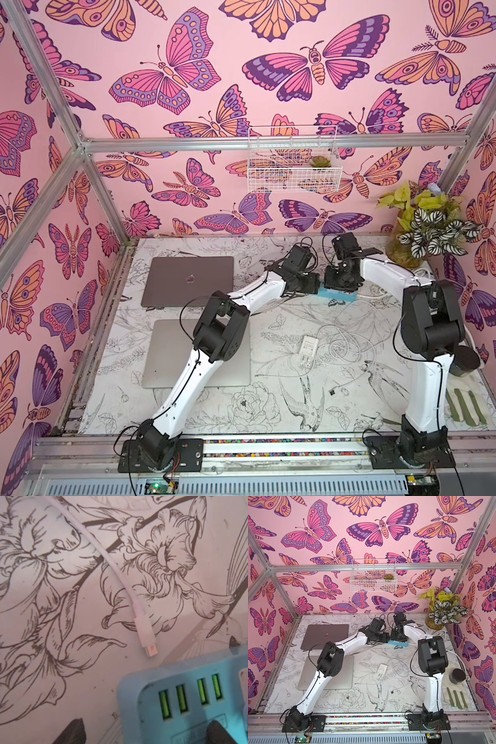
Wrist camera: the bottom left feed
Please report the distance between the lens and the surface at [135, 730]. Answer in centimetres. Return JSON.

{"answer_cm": 9.0}

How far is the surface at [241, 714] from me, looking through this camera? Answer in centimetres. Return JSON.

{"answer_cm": 10.0}

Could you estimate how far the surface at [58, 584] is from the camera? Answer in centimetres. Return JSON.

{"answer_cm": 11.7}

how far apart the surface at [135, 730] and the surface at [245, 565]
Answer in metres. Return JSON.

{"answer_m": 0.150}

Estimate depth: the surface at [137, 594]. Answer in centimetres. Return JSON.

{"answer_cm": 12.9}

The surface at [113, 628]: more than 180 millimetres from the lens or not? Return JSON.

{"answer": false}

